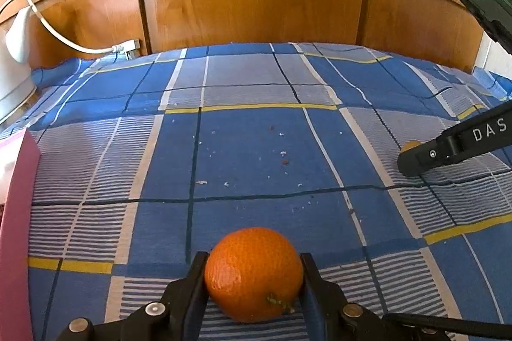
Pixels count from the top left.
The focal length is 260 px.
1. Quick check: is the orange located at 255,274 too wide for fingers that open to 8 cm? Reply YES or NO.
NO.
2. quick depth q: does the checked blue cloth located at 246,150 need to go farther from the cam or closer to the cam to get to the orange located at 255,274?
Closer.
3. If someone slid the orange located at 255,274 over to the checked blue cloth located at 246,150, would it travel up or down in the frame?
Up.
